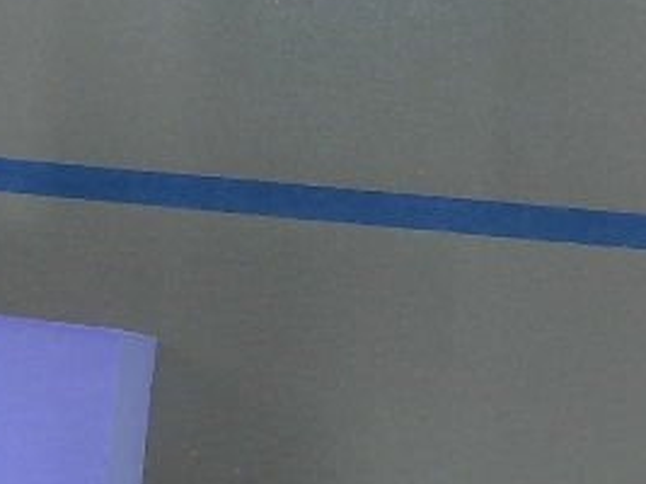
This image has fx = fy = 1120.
Depth comparison of the surface at (240, 294) and the surface at (22, 463): the farther is the surface at (240, 294).
From where the picture was taken, the surface at (238, 453) is about 320 mm away.
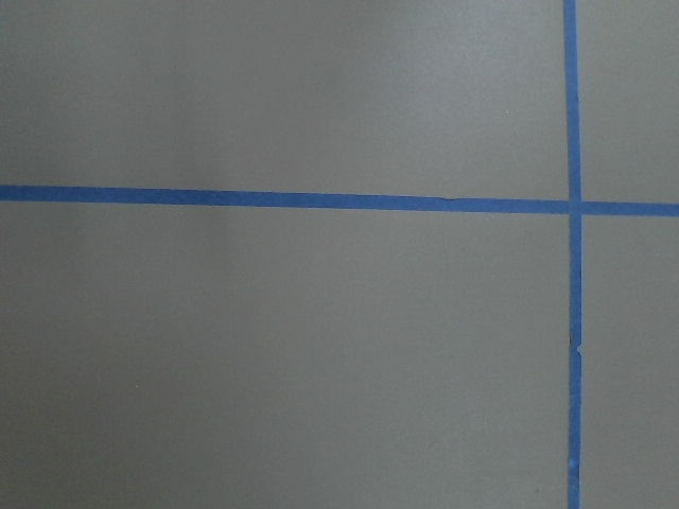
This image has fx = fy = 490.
Depth comparison of the surface at (35, 365) and the surface at (631, 265): the farther is the surface at (631, 265).
From where the picture was taken, the surface at (421, 300) is about 343 mm away.
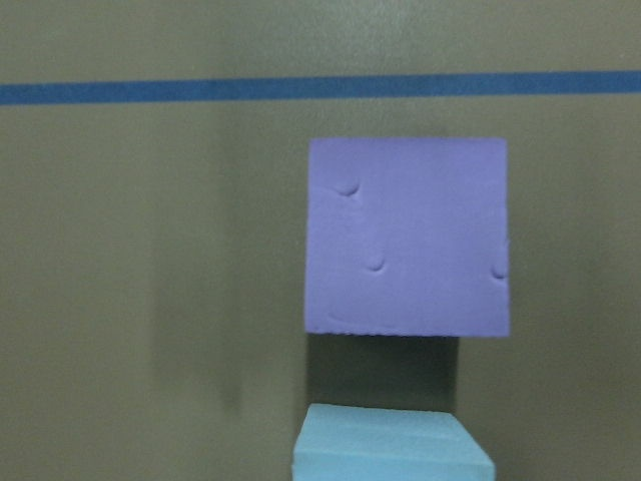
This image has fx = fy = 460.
From where the picture was taken, the surface at (486, 65) is about 205 mm away.
